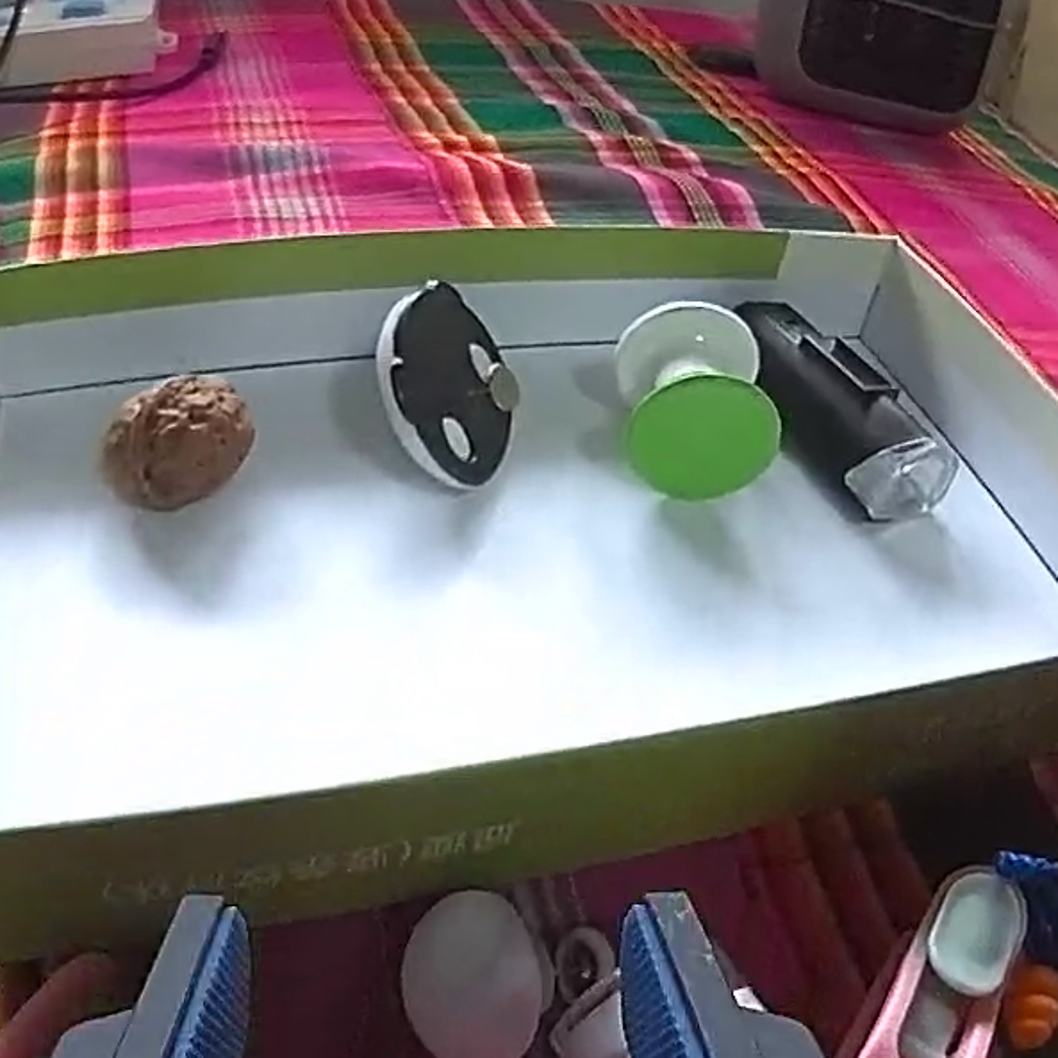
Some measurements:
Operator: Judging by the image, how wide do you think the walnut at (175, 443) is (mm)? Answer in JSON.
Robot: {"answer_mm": 31}
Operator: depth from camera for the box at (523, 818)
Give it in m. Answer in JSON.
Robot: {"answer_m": 0.154}
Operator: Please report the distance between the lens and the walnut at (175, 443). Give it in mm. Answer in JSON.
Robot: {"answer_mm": 202}
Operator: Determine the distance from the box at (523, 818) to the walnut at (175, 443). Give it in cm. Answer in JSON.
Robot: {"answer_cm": 10.0}
